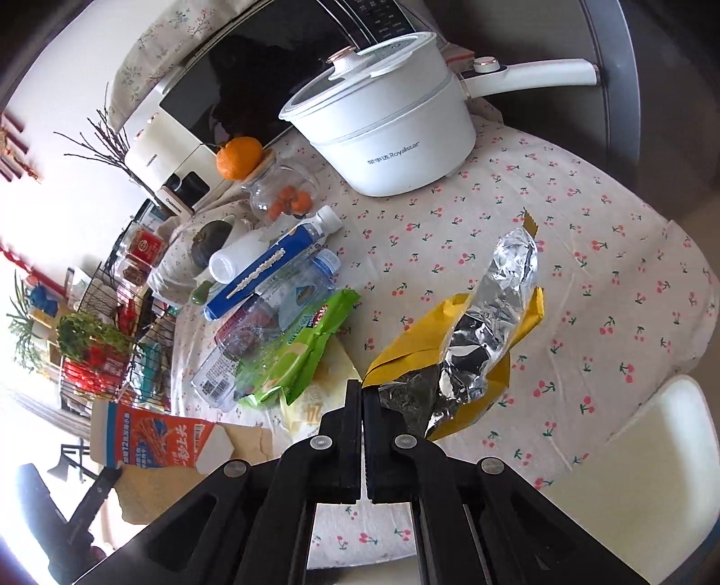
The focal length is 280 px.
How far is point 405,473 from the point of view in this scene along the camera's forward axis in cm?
7.0

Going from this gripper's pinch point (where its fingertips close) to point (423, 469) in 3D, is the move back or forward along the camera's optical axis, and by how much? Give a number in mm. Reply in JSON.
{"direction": "back", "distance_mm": 63}

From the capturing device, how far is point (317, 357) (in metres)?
0.248

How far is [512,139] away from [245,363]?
1.478 ft

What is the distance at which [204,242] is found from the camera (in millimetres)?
442

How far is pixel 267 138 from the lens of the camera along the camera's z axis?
42.3 centimetres

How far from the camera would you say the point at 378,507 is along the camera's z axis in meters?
0.198

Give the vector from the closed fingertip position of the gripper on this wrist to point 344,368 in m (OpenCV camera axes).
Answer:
(-0.018, 0.014, 0.135)

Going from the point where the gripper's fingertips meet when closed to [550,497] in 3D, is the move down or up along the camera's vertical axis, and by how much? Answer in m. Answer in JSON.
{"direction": "down", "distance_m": 0.098}

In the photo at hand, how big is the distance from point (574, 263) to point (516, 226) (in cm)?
7.4

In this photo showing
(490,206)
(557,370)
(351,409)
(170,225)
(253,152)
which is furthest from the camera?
(170,225)

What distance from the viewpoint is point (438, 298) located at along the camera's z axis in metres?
0.260

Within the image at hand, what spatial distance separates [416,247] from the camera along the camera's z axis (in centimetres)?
30.0

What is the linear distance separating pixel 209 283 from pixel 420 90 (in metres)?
0.452

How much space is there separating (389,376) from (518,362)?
0.130 metres

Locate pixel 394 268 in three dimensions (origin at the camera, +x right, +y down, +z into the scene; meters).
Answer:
(0.036, -0.053, 0.306)

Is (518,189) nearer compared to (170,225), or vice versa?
(518,189)

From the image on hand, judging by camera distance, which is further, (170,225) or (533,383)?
(170,225)

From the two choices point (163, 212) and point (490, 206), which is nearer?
point (490, 206)

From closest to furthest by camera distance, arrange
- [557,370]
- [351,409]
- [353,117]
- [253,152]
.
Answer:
[351,409]
[557,370]
[353,117]
[253,152]

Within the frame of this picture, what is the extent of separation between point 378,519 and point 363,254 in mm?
294

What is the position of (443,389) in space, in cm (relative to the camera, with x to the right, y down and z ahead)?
(3.4, 3.1, 11.1)

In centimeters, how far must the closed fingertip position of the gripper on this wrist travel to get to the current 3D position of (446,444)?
11.6

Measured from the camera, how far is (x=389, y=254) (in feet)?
1.048

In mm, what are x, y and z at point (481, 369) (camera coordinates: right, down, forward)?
(51, 22, 108)

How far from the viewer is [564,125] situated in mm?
320

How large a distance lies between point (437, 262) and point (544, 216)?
12.8 cm
